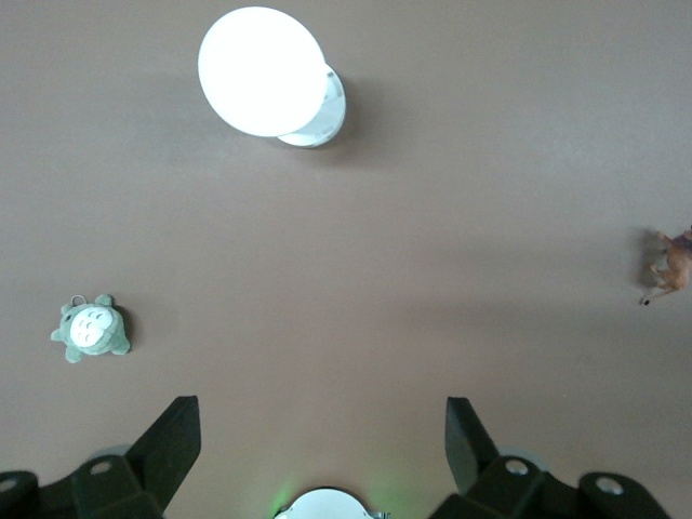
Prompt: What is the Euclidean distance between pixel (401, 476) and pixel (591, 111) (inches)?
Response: 25.5 in

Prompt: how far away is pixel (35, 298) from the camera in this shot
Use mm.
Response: 675 mm

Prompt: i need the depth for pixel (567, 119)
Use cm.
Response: 59.4 cm

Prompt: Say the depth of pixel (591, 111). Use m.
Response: 0.591 m

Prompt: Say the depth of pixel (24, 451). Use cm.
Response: 73.3 cm

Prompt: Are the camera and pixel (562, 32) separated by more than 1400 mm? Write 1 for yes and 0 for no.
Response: 0

